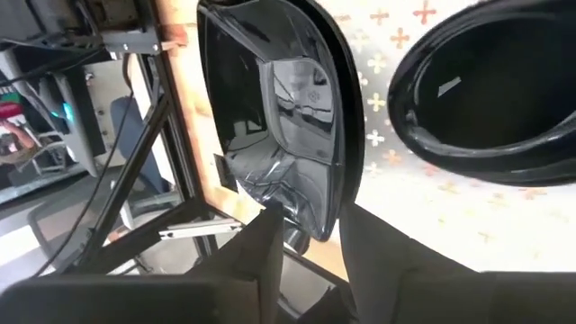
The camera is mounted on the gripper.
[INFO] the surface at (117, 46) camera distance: 49.2 cm
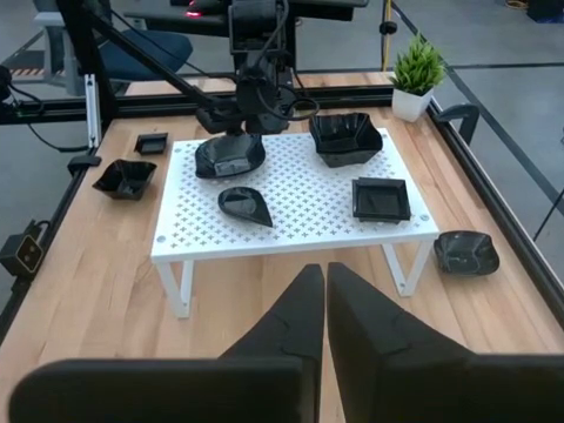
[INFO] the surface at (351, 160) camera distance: 49.0 cm
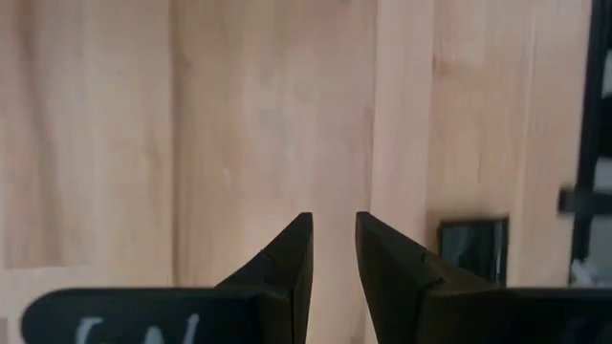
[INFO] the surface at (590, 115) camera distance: 27.0 cm
